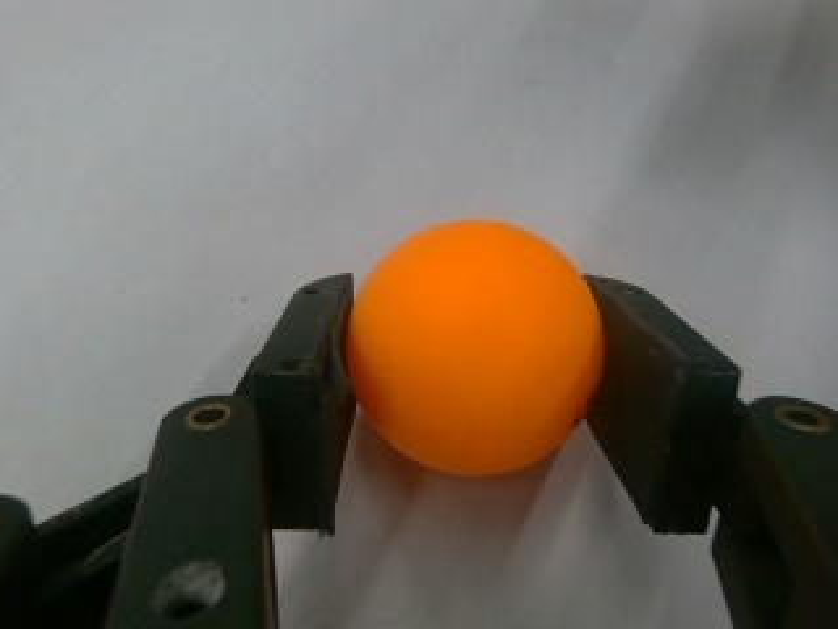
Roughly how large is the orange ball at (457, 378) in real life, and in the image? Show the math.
Physical span ≈ 3.4 cm
Opposite edges: (417, 461), (530, 233)
Span in pixels = √((530 − 417)² + (461 − 233)²) = 254 px
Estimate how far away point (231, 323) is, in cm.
11.9
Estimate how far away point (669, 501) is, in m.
0.071
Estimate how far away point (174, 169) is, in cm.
14.1
